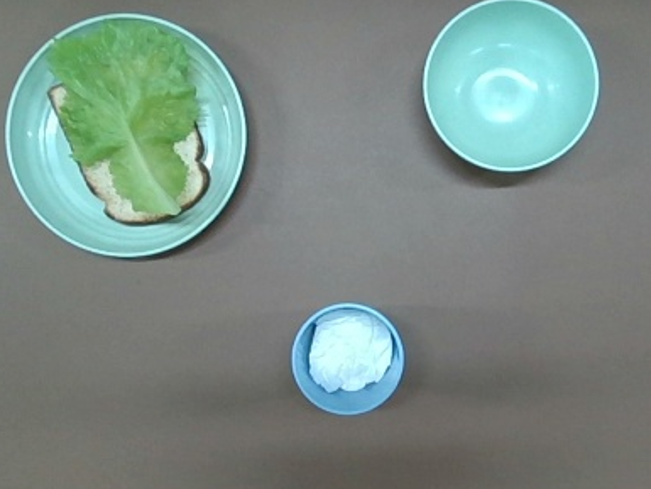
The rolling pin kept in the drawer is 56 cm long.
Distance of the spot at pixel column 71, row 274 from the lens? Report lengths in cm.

The depth is 58.4 cm.

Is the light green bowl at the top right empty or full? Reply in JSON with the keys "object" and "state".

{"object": "light green bowl", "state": "empty"}

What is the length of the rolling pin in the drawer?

56 cm

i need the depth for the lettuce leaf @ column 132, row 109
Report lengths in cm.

Around 54.5 cm.

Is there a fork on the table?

No, there isn't.

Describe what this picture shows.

A slice of bread topped with a green lettuce leaf sits on a light green plate, near a light green bowl and a small blue cup holding something white and crumpled, all on a brownish-grey surface.

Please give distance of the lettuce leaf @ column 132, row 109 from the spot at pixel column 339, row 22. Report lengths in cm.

Approximately 18.5 cm.

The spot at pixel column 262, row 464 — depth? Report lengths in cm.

Somewhere near 56.8 cm.

